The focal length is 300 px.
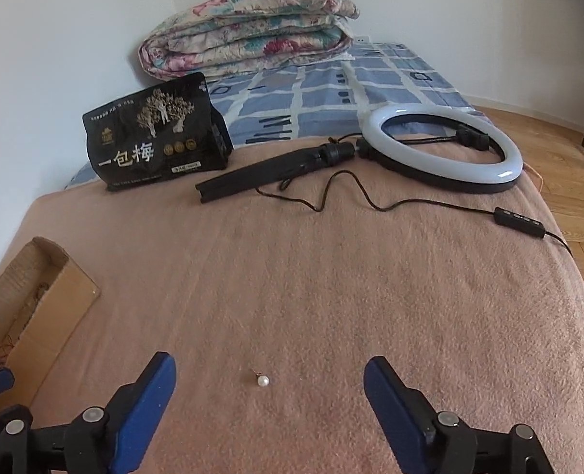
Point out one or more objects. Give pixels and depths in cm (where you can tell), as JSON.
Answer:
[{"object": "folded quilt", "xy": [248, 28], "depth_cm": 81.9}, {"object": "ring light", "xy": [442, 152]}]

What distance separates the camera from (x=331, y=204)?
0.343m

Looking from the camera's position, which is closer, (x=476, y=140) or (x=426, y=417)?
(x=426, y=417)

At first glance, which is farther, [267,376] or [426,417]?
[267,376]

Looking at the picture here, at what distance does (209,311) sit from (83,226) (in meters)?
0.333

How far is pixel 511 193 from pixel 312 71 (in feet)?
2.365

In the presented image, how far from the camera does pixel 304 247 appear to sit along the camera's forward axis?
0.301 m

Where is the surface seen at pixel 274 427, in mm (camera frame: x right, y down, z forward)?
(-10, 136, 181)

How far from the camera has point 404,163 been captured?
0.343 metres

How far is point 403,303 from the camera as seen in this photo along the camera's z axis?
0.238 meters

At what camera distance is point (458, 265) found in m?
0.255

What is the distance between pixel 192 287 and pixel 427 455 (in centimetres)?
27.1

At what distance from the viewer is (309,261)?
0.287 meters

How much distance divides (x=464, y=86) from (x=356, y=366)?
1695 mm

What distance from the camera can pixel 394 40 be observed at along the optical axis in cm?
117.7

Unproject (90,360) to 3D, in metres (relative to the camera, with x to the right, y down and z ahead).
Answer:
(-0.212, 0.125, 0.239)

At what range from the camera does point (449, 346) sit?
0.202 metres

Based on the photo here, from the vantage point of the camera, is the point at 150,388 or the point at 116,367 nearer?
the point at 150,388
